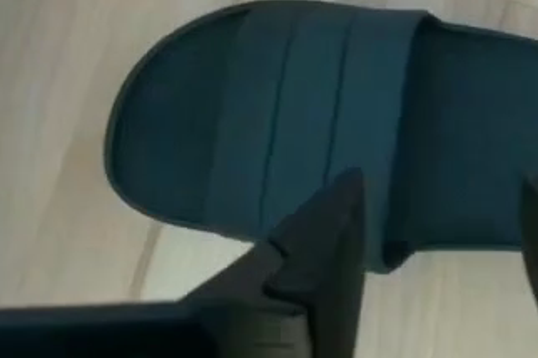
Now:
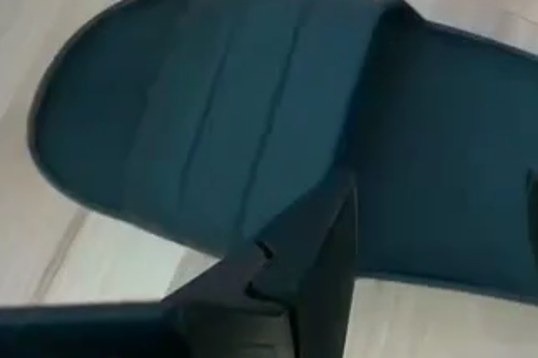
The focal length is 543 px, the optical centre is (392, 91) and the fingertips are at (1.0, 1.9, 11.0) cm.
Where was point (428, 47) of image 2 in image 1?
[449, 46]
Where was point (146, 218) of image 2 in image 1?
[231, 229]
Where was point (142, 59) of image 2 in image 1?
[199, 86]
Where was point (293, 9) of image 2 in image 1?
[337, 31]
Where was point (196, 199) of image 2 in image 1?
[276, 208]
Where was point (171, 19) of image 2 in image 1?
[223, 47]
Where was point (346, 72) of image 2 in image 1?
[391, 85]
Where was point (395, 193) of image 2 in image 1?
[438, 178]
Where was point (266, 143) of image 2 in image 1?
[332, 154]
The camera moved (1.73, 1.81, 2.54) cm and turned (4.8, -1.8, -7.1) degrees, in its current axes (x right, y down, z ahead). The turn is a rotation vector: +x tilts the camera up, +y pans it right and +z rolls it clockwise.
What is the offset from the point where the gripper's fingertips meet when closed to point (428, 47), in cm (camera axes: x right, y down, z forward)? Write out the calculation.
Same point in image 1: (449, 46)
Lens distortion: small
Without the rotation = (449, 46) rotated by (-4.8, 1.8, 7.1) degrees = (468, 100)
Disparity in y = 100 − 47 = 53 px
Pixels from centre = 100 − 91 = 9 px
Depth = (focal length × move down − pixels from centre × move ahead) / disparity = (543 × 1.81 − 9 × 2.54) / 53 = (982.83 − 22.86) / 53 = 959.97 / 53 = 18.1 cm
Right of the camera = (x − centre x) × depth / focal length = (428 − 392) × 18.1 / 543 = 1.2 cm
Down from the camera = (y − centre y) × depth / focal length = (47 − 91) × 18.1 / 543 = -1.5 cm
Offset = (right, down, depth) − fingertips = (1.2, -1.5, 18.1) − (1.0, 1.9, 11.0) = (0.2, -3.4, 7.1) cm
Would the fingertips close on that exact spot? no
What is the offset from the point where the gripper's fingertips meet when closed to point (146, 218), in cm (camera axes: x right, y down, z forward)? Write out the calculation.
Same point in image 1: (231, 229)
Lens distortion: small
Without the rotation = (231, 229) rotated by (-4.8, 1.8, 7.1) degrees = (227, 256)
Disparity in x = 227 − 146 = 81 px
Pixels from centre = 227 − 392 = -165 px
Depth = (focal length × move right − pixels from centre × move ahead) / disparity = (543 × 1.73 − (-165) × 2.54) / 81 = (939.39 − (-419.1)) / 81 = 1358.49 / 81 = 16.8 cm
Right of the camera = (x − centre x) × depth / focal length = (146 − 392) × 16.8 / 543 = -7.6 cm
Down from the camera = (y − centre y) × depth / focal length = (218 − 91) × 16.8 / 543 = 3.9 cm
Offset = (right, down, depth) − fingertips = (-7.6, 3.9, 16.8) − (1.0, 1.9, 11.0) = (-8.6, 2.0, 5.8) cm
Would the fingertips close on that exact spot? no
